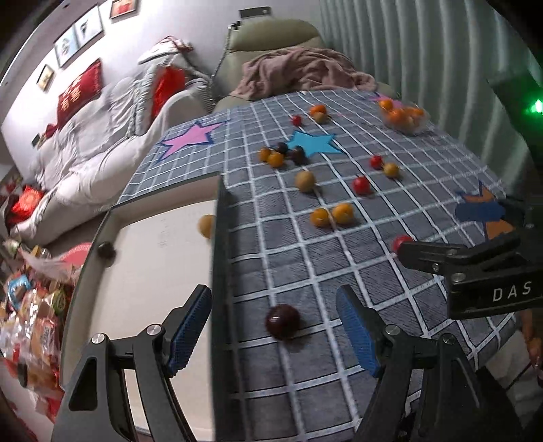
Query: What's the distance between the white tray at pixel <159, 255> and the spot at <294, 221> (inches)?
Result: 6.5in
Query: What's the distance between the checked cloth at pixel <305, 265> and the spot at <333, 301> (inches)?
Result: 1.7in
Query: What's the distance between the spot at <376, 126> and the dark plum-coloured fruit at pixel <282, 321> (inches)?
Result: 16.6in
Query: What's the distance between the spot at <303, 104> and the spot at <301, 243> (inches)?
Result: 18.7in
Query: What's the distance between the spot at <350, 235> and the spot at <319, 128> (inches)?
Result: 11.0in
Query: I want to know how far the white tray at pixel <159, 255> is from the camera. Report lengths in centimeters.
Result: 22.5cm
